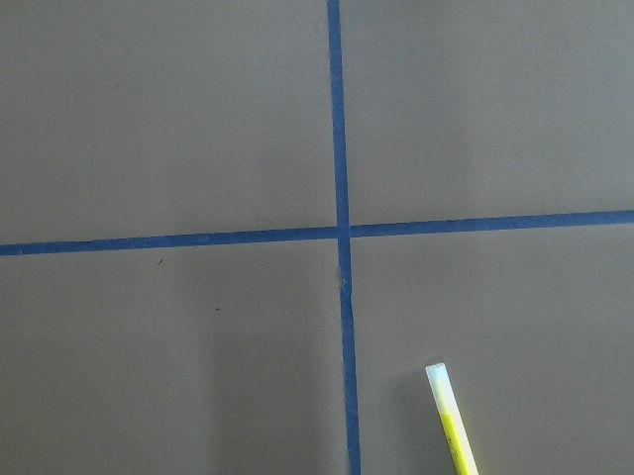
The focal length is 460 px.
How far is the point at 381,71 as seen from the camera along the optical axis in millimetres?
384

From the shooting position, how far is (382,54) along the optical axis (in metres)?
0.385

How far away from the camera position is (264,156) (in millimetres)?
391

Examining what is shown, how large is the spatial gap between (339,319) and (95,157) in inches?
10.09

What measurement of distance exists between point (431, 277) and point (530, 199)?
101mm

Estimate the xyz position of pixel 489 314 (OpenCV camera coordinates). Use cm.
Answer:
(13.8, 6.3, 36.8)

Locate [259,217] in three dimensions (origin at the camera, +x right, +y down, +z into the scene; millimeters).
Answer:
(-50, -16, 389)

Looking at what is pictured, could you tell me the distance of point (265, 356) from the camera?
0.383 m

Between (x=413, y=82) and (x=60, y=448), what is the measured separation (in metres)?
0.436

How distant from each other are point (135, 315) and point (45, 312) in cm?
8.3

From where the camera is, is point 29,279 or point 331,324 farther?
point 29,279

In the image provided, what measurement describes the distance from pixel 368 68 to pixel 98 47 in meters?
0.241

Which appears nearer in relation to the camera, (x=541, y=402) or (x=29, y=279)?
(x=541, y=402)

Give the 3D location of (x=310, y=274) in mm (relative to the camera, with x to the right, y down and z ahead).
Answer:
(-6, 32, 382)

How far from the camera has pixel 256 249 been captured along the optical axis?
0.388 m

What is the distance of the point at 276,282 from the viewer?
385 millimetres

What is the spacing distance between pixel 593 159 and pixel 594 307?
0.385 ft

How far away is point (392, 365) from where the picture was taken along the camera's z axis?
1.223ft

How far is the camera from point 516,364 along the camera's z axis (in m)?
0.364

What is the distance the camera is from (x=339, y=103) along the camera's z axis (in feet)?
1.269
